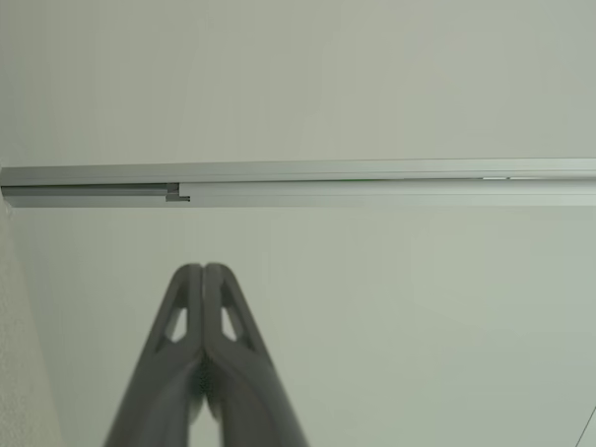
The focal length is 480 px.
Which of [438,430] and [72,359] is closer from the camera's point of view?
[72,359]

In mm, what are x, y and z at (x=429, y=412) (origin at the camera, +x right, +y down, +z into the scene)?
(239, 350, 926)

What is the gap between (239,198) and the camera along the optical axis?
0.698m

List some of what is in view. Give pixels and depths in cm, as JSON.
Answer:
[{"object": "pale rail", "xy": [372, 189], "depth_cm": 72.3}]

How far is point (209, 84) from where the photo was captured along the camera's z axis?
0.613 m

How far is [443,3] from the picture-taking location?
627 millimetres

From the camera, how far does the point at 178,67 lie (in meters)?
0.596

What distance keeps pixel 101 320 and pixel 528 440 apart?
33.14 inches

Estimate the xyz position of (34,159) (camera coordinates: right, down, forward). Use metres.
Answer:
(-0.356, -0.090, 0.611)

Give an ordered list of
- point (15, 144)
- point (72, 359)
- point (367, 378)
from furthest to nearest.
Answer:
point (367, 378), point (72, 359), point (15, 144)

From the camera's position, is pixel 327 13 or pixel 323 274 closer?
pixel 327 13

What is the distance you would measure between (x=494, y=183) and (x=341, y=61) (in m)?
0.292

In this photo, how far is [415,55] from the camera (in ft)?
2.127

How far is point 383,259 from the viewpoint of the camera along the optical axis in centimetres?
77.6

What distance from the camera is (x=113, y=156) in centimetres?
63.0

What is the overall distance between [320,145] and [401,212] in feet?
0.539

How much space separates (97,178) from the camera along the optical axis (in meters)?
0.641

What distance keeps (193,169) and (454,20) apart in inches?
14.83
